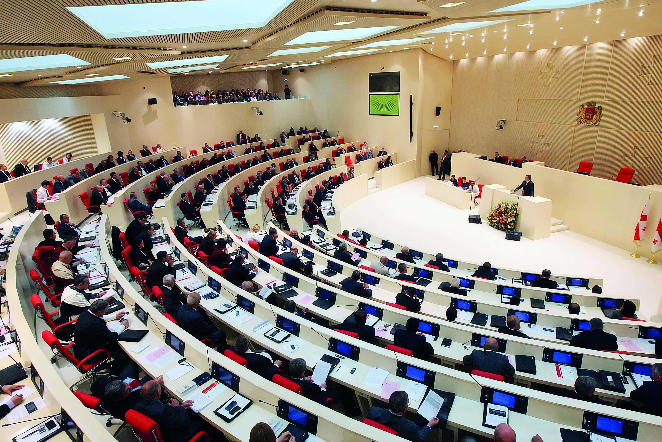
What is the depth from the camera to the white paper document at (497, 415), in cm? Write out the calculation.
Edges: (483, 415), (508, 415)
Actual size across the view ≈ 24.6 cm
Apparent size = 508 - 483 = 25 px
Focal length ≈ 400 px
Distance = focal length * actual size / apparent size = 400 * 24.6 / 25 = 393.6 cm
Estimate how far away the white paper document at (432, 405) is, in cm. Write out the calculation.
Edges: (438, 394), (423, 417)
Actual size across the view ≈ 27.6 cm
Apparent size = sqrt((438 - 423)^2 + (417 - 394)^2) = 27 px
Distance = focal length * actual size / apparent size = 400 * 27.6 / 27 = 408.9 cm
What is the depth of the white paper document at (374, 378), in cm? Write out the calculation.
Edges: (380, 368), (371, 386)
Actual size across the view ≈ 23.0 cm
Apparent size = sqrt((380 - 371)^2 + (386 - 368)^2) = 20 px
Distance = focal length * actual size / apparent size = 400 * 23.0 / 20 = 460.0 cm
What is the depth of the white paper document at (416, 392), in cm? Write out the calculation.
Edges: (418, 382), (410, 399)
Actual size across the view ≈ 20.1 cm
Apparent size = sqrt((418 - 410)^2 + (399 - 382)^2) = 19 px
Distance = focal length * actual size / apparent size = 400 * 20.1 / 19 = 423.2 cm
